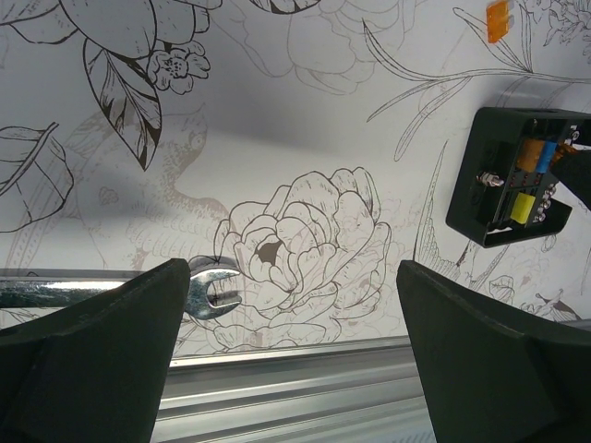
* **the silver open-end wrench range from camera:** 0.16 m
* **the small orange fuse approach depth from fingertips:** 0.13 m
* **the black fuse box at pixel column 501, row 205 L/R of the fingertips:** Right
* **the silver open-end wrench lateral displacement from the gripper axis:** 0.10 m left
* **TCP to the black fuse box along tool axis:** 0.08 m
